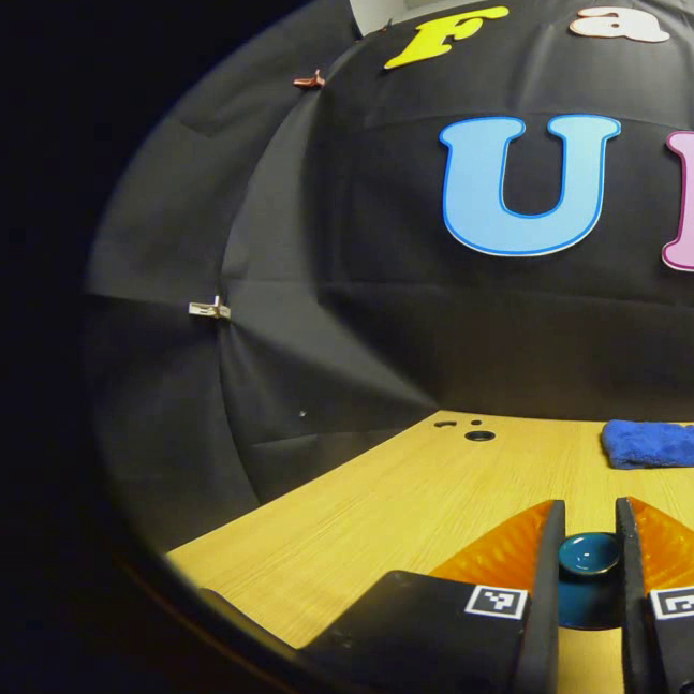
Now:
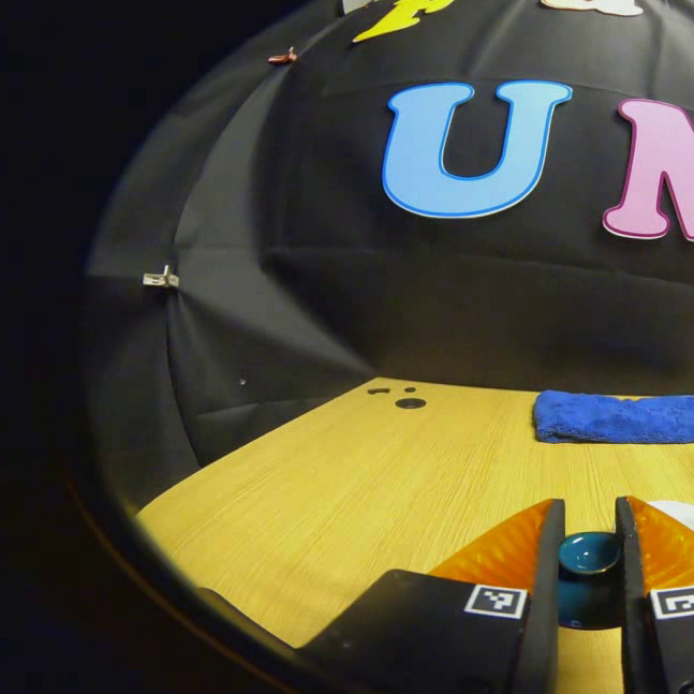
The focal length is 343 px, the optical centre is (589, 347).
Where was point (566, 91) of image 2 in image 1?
[615, 126]
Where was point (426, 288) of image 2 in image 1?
[492, 322]
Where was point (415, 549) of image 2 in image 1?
hidden
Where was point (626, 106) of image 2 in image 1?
[674, 140]
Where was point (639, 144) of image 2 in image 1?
[690, 178]
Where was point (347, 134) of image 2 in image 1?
[398, 169]
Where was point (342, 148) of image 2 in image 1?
[396, 183]
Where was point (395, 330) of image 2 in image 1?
[461, 364]
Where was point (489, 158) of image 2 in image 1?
[549, 195]
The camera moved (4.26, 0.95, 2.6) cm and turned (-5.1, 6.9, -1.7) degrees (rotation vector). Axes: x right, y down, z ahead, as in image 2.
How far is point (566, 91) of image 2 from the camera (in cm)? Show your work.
Match in image 1: (615, 126)
Lens distortion: too large to triangulate
Depth by eye ≈ 46.2 cm
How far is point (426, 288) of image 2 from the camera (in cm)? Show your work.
Match in image 1: (492, 322)
Lens distortion: too large to triangulate
Depth by eye ≈ 56.1 cm
